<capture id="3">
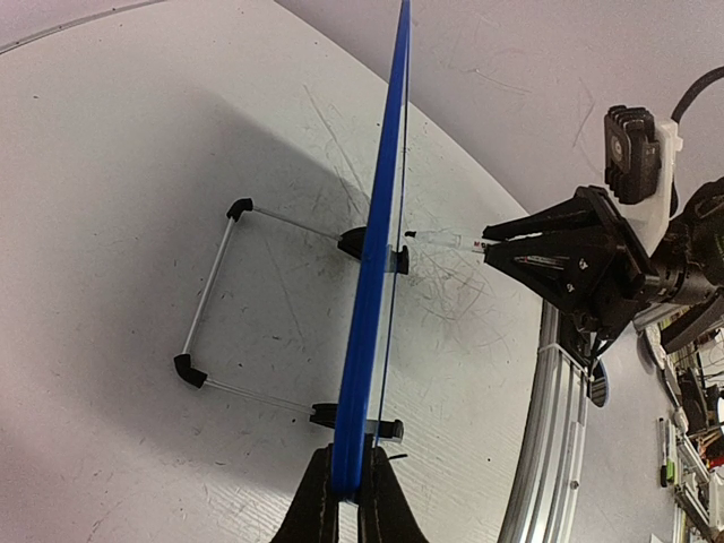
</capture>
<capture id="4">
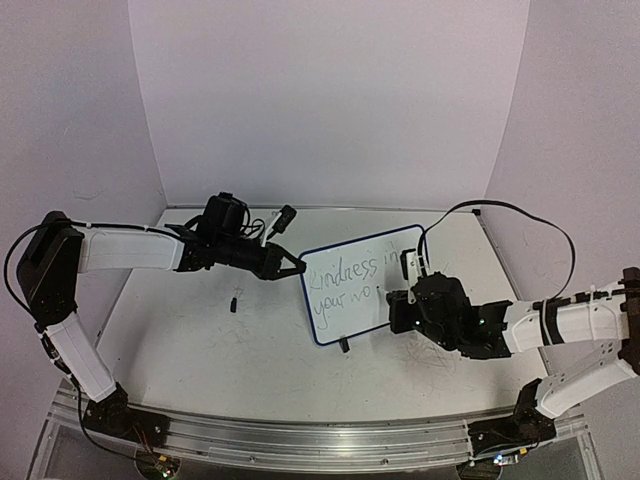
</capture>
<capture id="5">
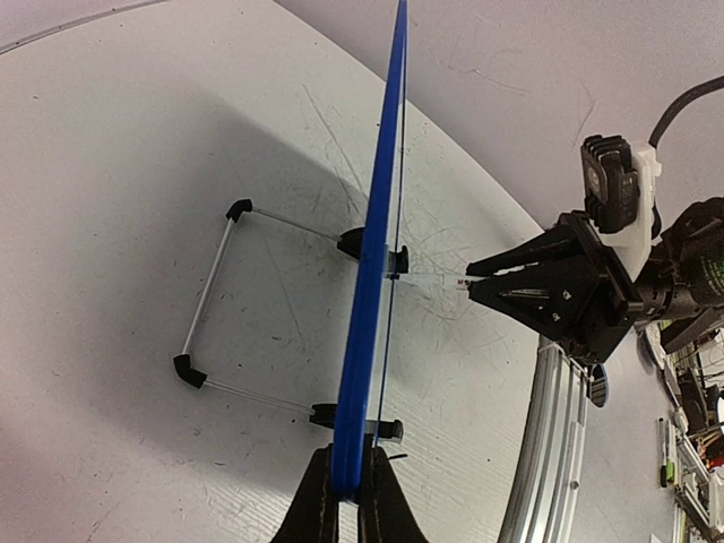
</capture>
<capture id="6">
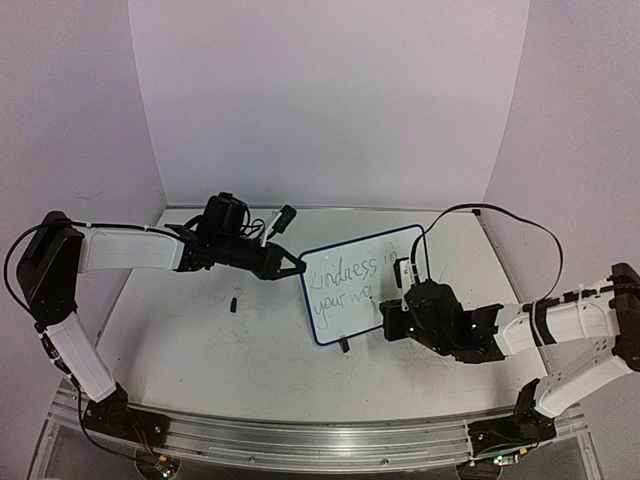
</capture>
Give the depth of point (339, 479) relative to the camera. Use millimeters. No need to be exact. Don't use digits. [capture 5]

Seventy-one millimetres.

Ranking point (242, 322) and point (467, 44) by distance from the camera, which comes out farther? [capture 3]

Point (467, 44).

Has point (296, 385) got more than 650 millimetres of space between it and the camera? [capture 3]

No.

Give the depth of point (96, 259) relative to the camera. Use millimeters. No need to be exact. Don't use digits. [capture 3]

Two hundred thirty-four millimetres.

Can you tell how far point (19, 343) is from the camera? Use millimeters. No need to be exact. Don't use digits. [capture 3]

One hundred seventy-nine millimetres.

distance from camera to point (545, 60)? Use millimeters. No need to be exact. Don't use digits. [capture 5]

Four hundred eighty-nine millimetres.

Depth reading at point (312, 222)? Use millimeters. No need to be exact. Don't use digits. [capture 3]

Three hundred fifty-six millimetres.

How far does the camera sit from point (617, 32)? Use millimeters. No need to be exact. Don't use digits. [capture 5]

Four hundred eight millimetres.

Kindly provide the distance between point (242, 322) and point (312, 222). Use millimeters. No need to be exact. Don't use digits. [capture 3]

One hundred twenty-five millimetres.

